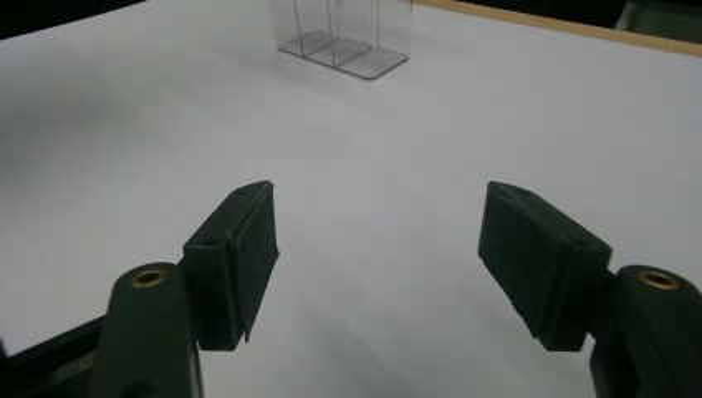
Camera-to-surface at (540, 169) range (centimeters)? I'd say 21.5 cm.
Which is the closer of the two, the surface at (305, 181) or the surface at (310, 237)? The surface at (310, 237) sits closer.
Check: the surface at (371, 67) nearer than 70 cm to camera? Answer yes or no. yes
What is the true 3D distance from the surface at (540, 169) to the surface at (310, 237) (centimeters)? I'd say 14.3 cm.
